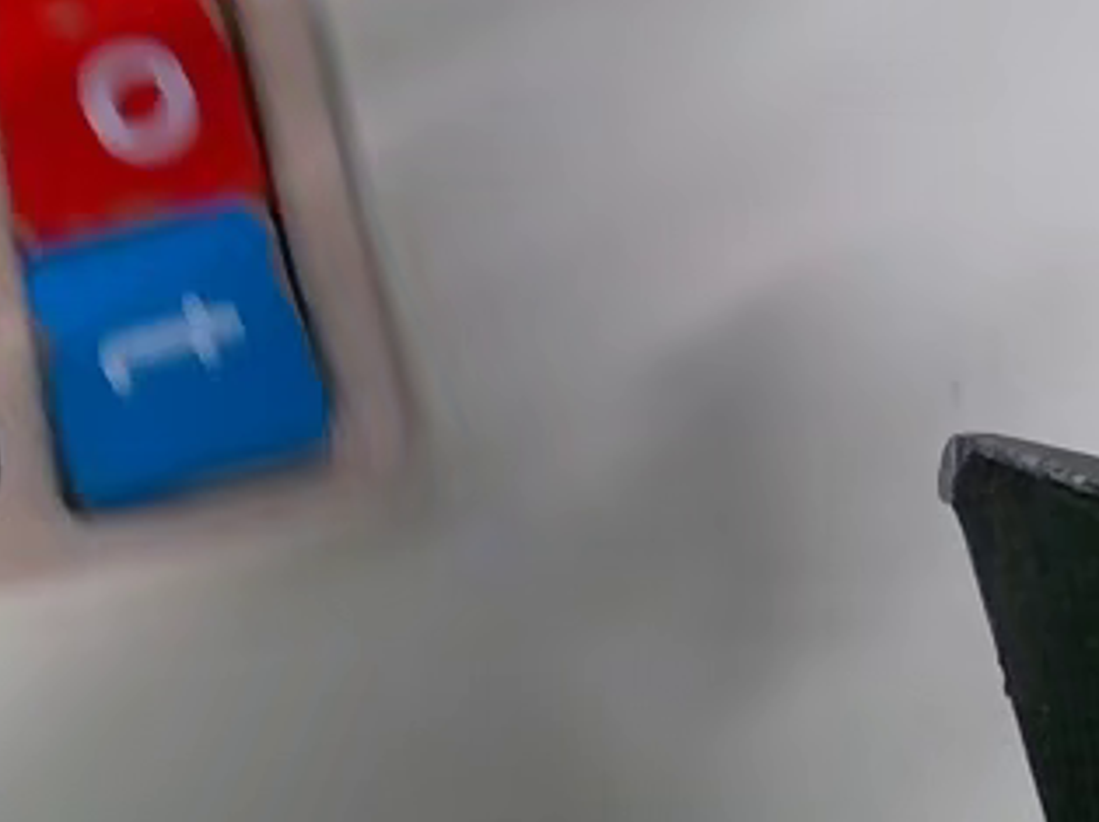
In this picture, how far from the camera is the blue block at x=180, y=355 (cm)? 16.6 centimeters
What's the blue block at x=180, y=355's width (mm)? 31 millimeters
